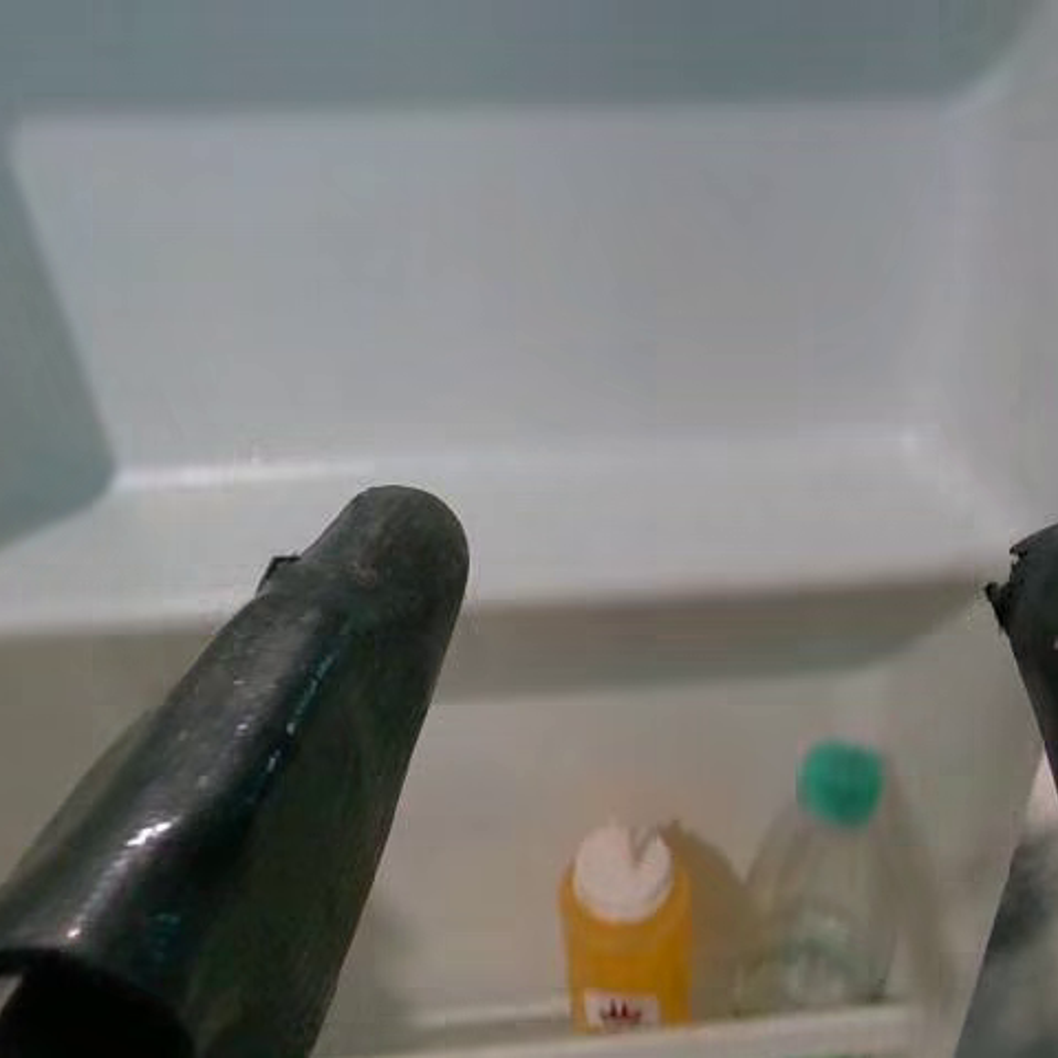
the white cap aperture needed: 4 cm
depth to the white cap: 34 cm
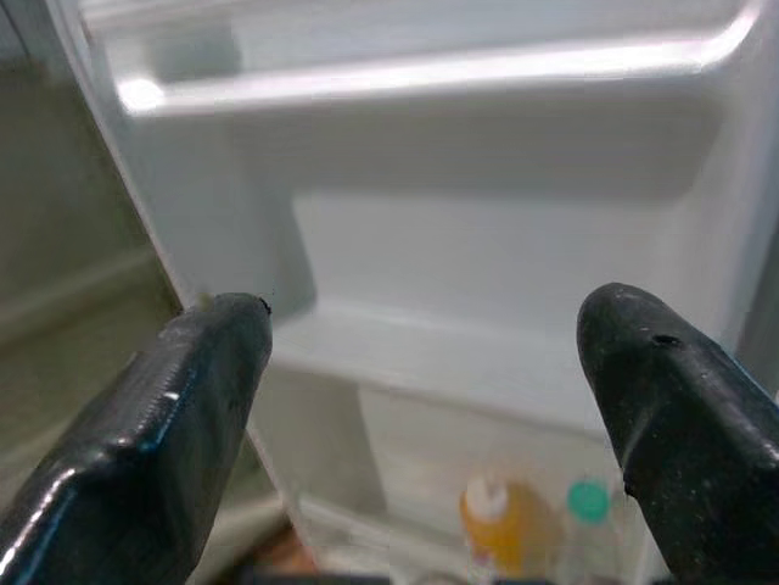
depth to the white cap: 47 cm
